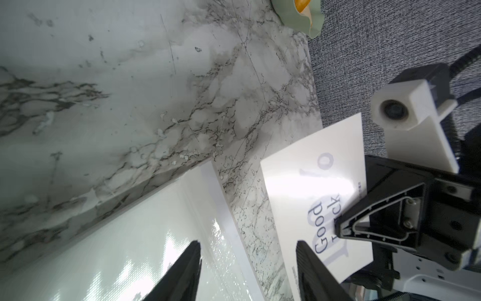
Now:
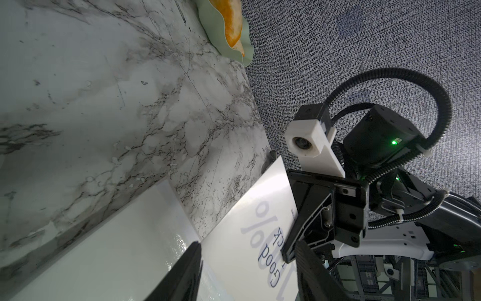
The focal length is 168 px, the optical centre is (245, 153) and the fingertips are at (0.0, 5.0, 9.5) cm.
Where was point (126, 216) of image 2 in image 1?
[167, 194]
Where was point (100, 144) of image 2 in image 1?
[147, 112]
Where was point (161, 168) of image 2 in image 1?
[206, 148]
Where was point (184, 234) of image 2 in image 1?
[222, 223]
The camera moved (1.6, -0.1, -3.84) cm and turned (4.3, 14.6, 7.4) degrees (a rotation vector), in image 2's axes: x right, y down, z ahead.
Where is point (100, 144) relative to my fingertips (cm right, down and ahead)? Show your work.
In image 1: (147, 112)
Lens distortion: small
Without the rotation = (147, 112) rotated by (-4.3, -14.6, -7.4) degrees = (75, 136)
Shift in x = 75 − 100 = -25 px
Pixels from centre = 75 − 245 = -170 px
Depth = (focal length × move right − pixels from centre × move ahead) ÷ shift = (168 × 1.6 − (-170) × (-3.84)) ÷ (-25) = (268.8 − 652.8) ÷ (-25) = -384 ÷ (-25) = 15.4 cm
Right of the camera = (x − centre x) × depth ÷ focal length = (100 − 245) × 15.4 ÷ 168 = -13.3 cm
Down from the camera = (y − centre y) × depth ÷ focal length = (144 − 153) × 15.4 ÷ 168 = -0.8 cm
From the fingertips = (right, down, depth) − fingertips = (-13.3, -0.8, 15.4) − (0.0, 5.0, 9.5) = (-13.3, -5.8, 5.9) cm
Would closing now pinch that exact spot? no
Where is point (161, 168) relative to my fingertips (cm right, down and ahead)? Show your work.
In image 1: (206, 148)
Lens distortion: small
Without the rotation = (206, 148) rotated by (-4.3, -14.6, -7.4) degrees = (157, 169)
Shift in x = 157 − 161 = -4 px, too small to triangulate
Depth ≈ 20.9 cm
Right of the camera = (x − centre x) × depth ÷ focal length = (161 − 245) × 20.9 ÷ 168 = -10.4 cm
Down from the camera = (y − centre y) × depth ÷ focal length = (168 − 153) × 20.9 ÷ 168 = 1.9 cm
From the fingertips = (right, down, depth) − fingertips = (-10.4, 1.9, 20.9) − (0.0, 5.0, 9.5) = (-10.4, -3.1, 11.4) cm
Would closing now pinch that exact spot? no
